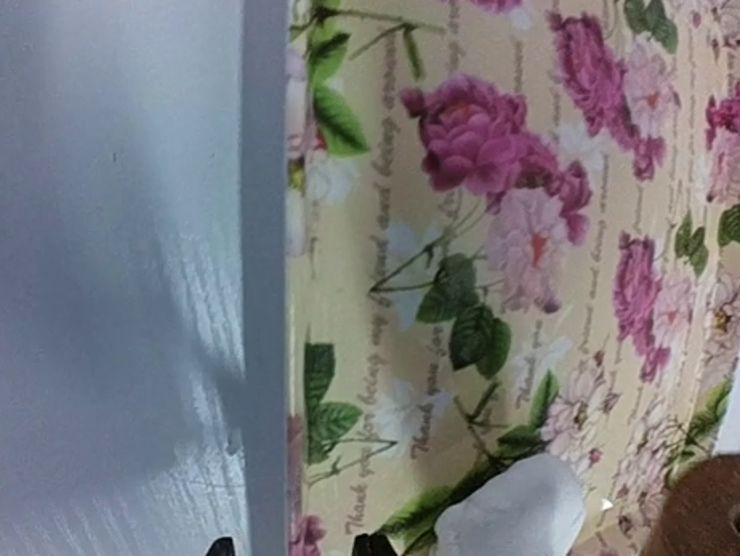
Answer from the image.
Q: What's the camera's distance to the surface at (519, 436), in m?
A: 0.156
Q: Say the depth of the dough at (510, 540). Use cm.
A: 13.9
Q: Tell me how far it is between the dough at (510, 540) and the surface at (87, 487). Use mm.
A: 111
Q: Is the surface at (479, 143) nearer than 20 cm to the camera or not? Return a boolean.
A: true
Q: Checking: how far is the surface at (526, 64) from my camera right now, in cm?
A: 13.1
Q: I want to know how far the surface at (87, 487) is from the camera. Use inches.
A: 3.9
